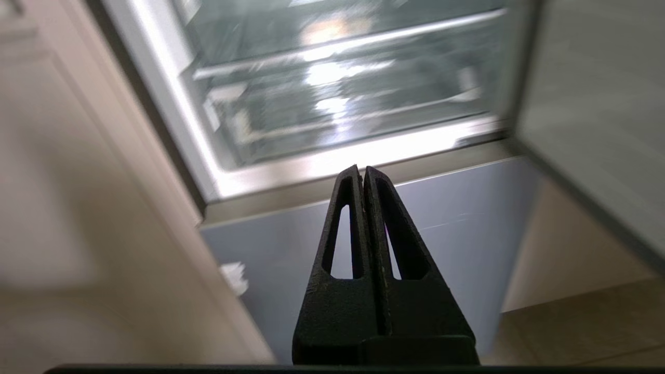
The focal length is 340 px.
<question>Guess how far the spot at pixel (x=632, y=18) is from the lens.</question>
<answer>approximately 32.6 centimeters</answer>
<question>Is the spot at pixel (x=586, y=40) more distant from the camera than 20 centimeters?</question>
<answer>yes</answer>
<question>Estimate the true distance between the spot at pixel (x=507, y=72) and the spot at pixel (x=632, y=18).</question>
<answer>approximately 23.8 centimeters</answer>
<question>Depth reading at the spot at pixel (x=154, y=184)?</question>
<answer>approximately 60.3 centimeters</answer>
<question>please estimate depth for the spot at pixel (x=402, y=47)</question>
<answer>approximately 53.4 centimeters</answer>
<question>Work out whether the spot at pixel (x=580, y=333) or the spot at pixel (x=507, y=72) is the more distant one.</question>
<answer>the spot at pixel (x=580, y=333)</answer>
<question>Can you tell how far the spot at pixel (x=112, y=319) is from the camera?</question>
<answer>approximately 80.5 centimeters</answer>
